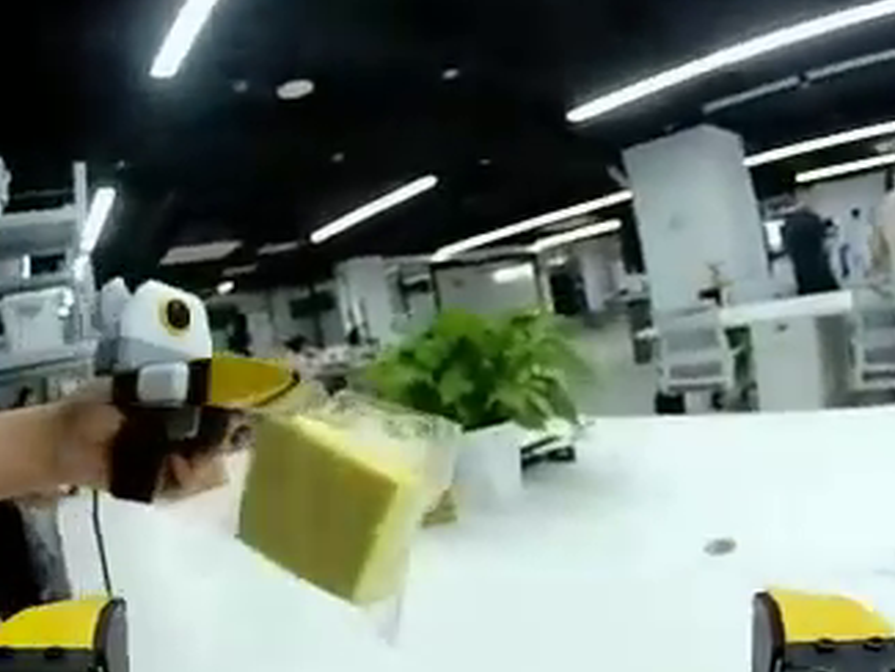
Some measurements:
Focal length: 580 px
The longest side of the green plant at (472, 370) is approximately 36 centimetres.
Seen from the camera, the yellow silicone block at (326, 494) lies at a depth of 25 centimetres.
The green plant at (472, 370) is at a depth of 88 centimetres.
Measured across, the green plant at (472, 370) comes to 17 centimetres.
